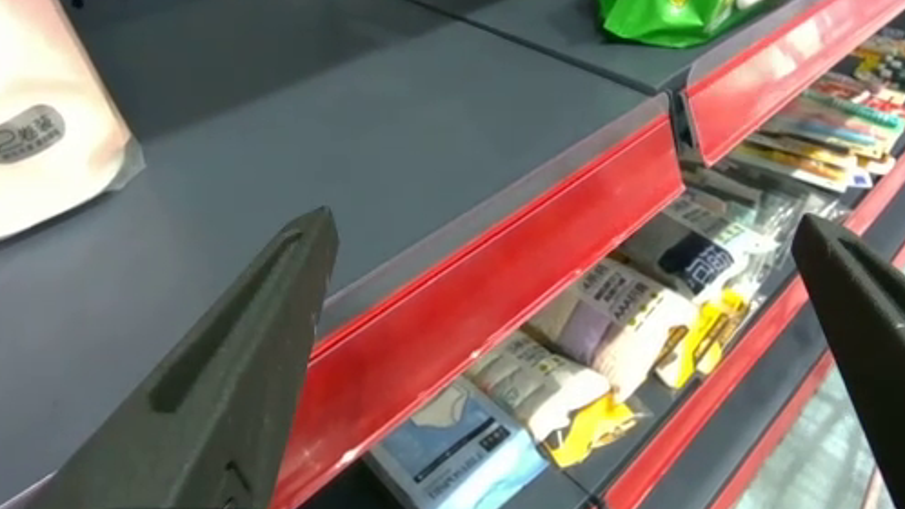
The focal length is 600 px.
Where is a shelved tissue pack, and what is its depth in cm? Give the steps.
Position in the image: (458, 459)
Endpoints: (408, 506), (507, 413)
Size in pixels = √((507 − 408)² + (506 − 413)²) = 136 px
Actual size ≈ 12.5 cm
Depth = focal length × actual size ÷ size in pixels = 600 × 12.5 ÷ 136 = 55.1 cm
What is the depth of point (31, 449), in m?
0.157
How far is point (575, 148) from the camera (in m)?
0.248
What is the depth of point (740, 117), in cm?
31.5
